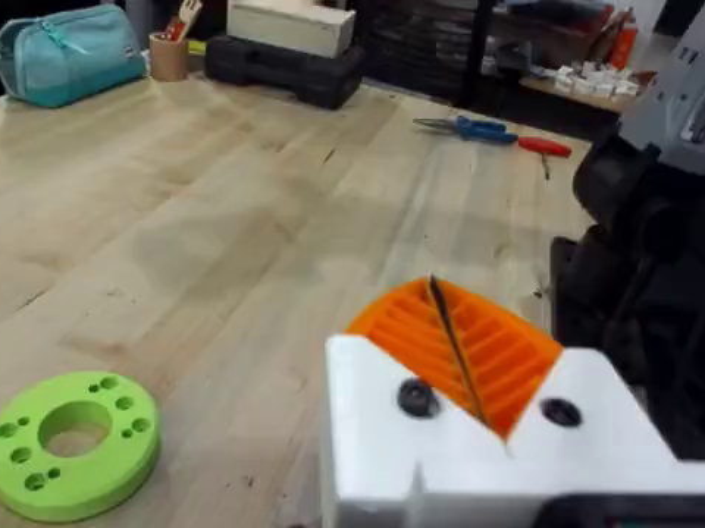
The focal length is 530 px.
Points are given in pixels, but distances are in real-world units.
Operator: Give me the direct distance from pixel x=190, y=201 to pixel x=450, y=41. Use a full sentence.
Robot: The segment joining pixel x=190, y=201 and pixel x=450, y=41 has a length of 1.978m.
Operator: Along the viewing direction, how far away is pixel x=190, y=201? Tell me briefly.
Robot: The camera is separated from pixel x=190, y=201 by 0.540m.
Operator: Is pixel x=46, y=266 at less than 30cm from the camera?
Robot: Nope.
